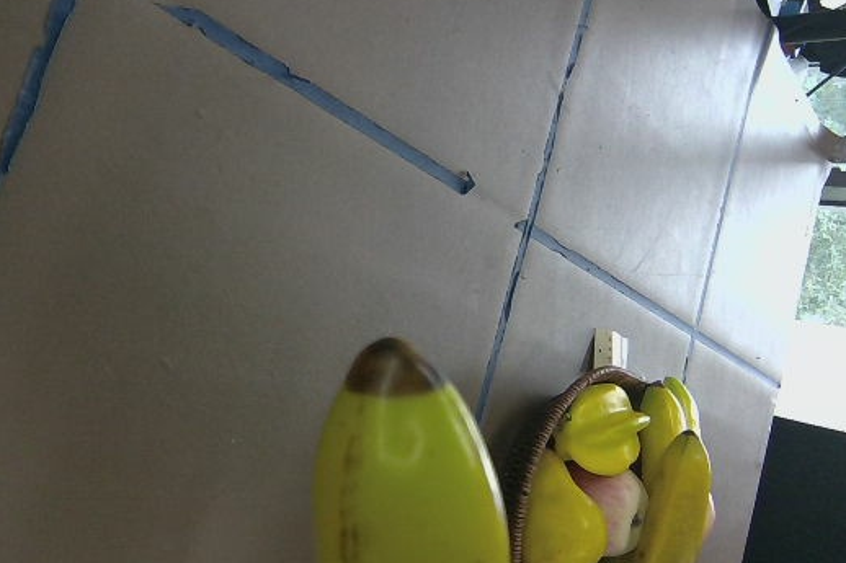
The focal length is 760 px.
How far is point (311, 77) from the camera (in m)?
0.422
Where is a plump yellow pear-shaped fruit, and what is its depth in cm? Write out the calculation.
Pixel: (567, 534)
Opposite edges: (526, 513), (601, 513)
Span in pixels = 601 - 526 = 75 px
Actual span: about 5.7 cm
Depth = focal length * actual span / span in pixels = 760 * 5.7 / 75 = 57.8 cm
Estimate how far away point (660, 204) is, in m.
0.774
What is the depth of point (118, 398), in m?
0.360
